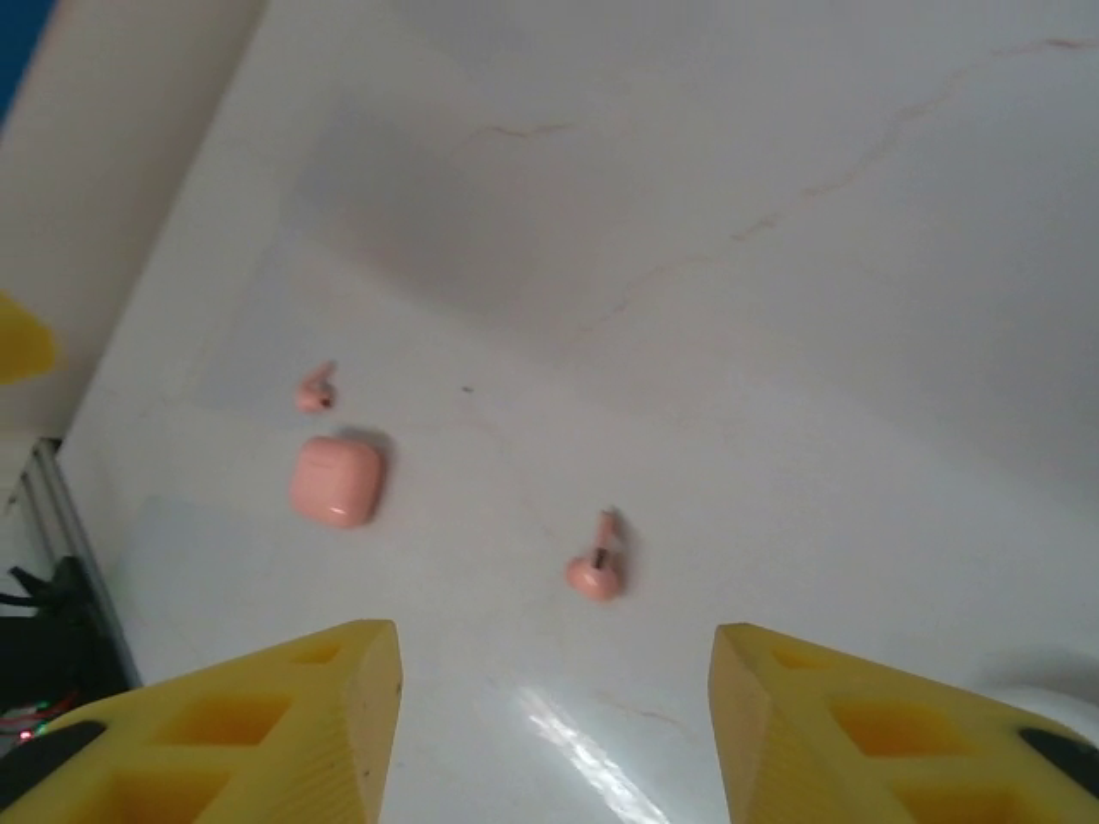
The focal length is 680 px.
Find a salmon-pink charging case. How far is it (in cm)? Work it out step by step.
Position in the image: (337, 472)
Opposite edges: (326, 524), (347, 440)
Apparent size = √((347 - 326)² + (524 - 440)²) = 87 px
True size ≈ 4.3 cm
Depth = focal length × true size / apparent size = 680 × 4.3 / 87 = 33.6 cm
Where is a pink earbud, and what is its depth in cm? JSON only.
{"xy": [315, 395], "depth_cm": 38.5}
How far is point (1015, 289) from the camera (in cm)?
19.3
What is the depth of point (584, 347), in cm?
28.5
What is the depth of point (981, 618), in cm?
17.8
